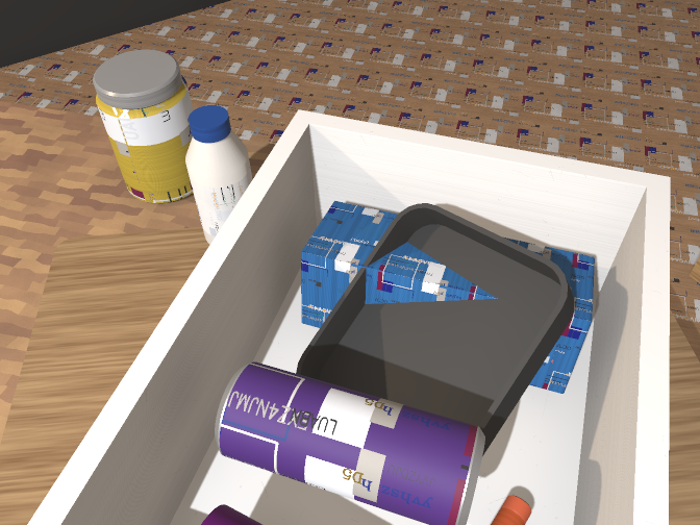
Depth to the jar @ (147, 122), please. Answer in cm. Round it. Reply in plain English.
The distance from the camera to the jar @ (147, 122) is 51 cm.
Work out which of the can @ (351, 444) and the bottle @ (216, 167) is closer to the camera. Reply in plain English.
Between the can @ (351, 444) and the bottle @ (216, 167), the lens is nearest to the can.
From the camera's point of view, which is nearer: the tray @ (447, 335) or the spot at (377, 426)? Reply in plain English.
Between the tray @ (447, 335) and the spot at (377, 426), the lens is nearest to the spot at (377, 426).
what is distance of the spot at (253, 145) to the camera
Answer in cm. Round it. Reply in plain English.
The depth at the spot at (253, 145) is 64 cm.
